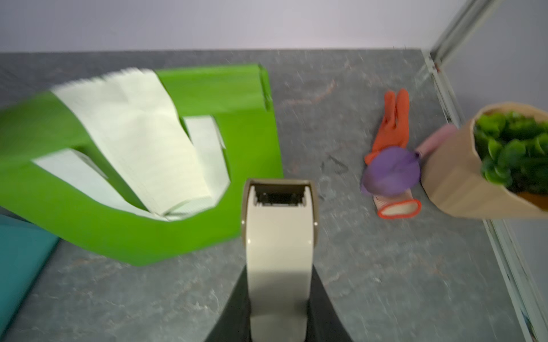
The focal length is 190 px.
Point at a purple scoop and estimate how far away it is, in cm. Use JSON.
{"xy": [392, 172], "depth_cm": 33.3}
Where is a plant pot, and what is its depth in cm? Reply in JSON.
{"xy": [465, 196], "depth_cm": 26.5}
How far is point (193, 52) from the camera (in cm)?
48.1
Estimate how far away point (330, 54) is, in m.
0.469
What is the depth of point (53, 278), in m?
0.301
